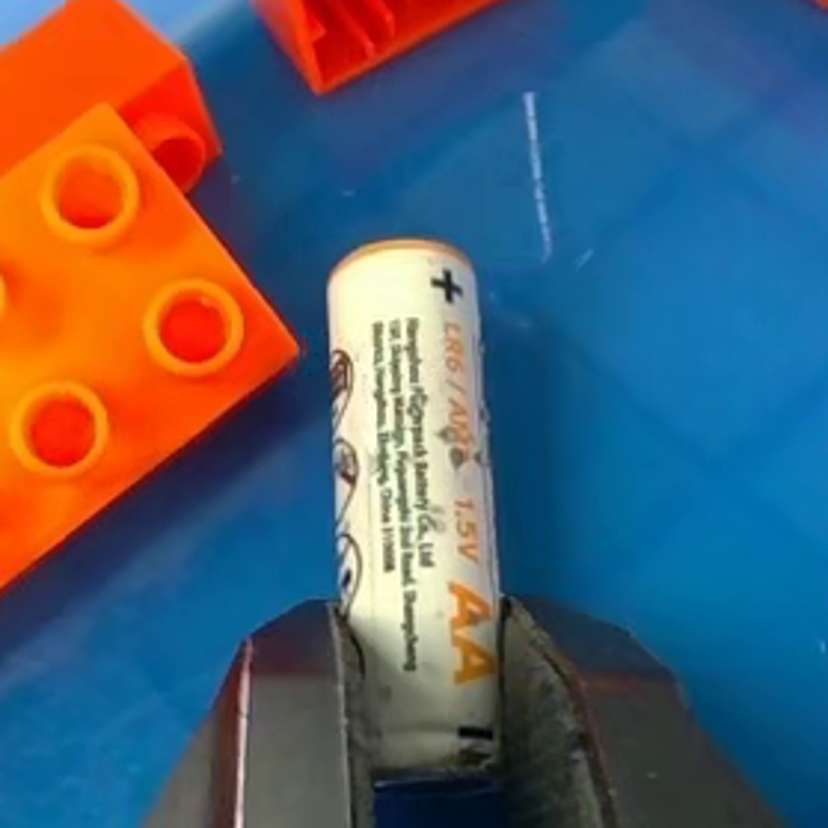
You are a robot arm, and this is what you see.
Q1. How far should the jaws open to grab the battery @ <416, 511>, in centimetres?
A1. 1.3 cm or so.

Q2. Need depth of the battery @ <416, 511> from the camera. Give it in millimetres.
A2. It's 97 mm away.

